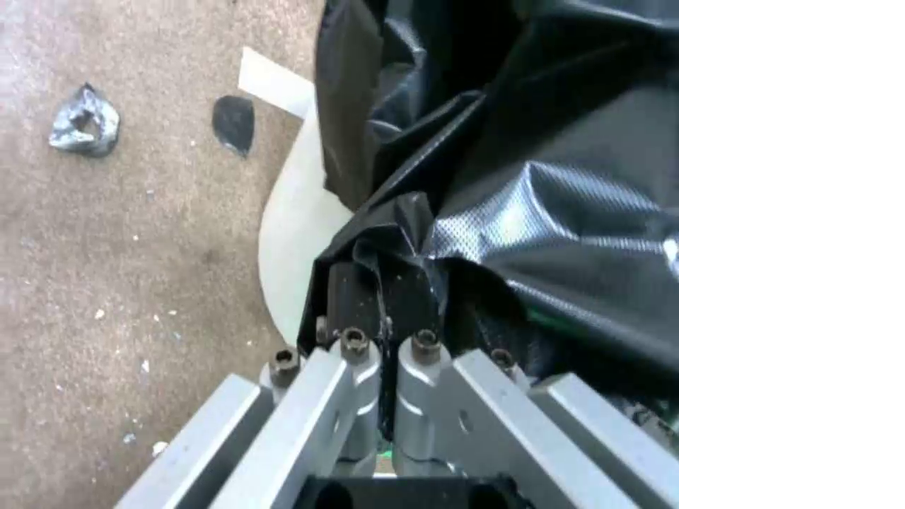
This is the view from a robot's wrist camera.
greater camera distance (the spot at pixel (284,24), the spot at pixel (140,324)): The spot at pixel (284,24).
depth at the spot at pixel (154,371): 325 mm.
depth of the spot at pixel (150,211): 351 mm.
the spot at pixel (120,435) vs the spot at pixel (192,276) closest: The spot at pixel (120,435).
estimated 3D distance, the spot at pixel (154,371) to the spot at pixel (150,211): 120 mm.
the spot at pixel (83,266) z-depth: 314 mm.
